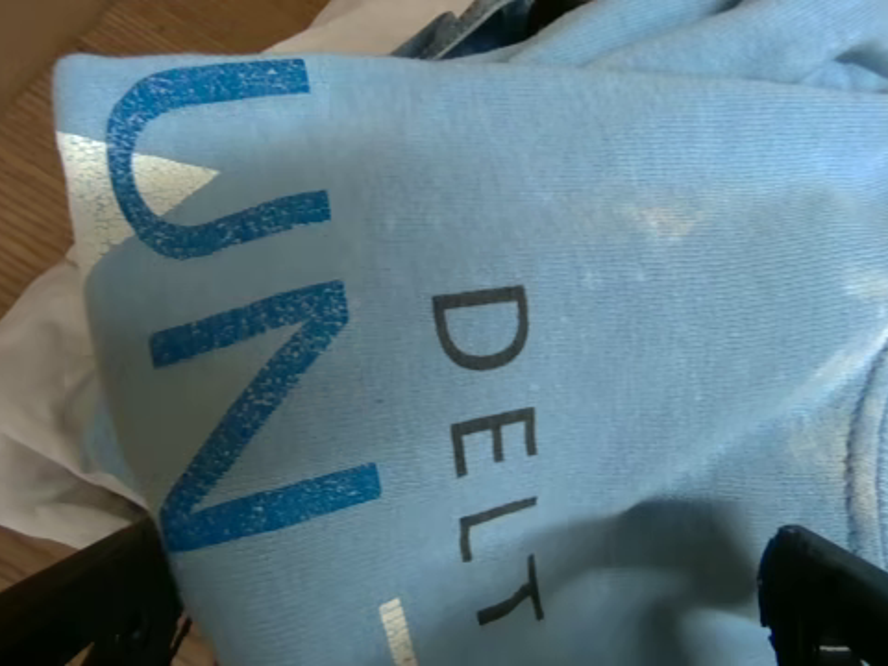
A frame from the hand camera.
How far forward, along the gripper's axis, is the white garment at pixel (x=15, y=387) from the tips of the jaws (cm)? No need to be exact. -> About 10 cm
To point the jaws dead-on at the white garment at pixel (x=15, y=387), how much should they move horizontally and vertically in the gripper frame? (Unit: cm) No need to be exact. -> Left by 16 cm, then down by 3 cm
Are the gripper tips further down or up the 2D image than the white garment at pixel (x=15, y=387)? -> Down
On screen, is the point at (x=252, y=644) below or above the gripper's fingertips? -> Below
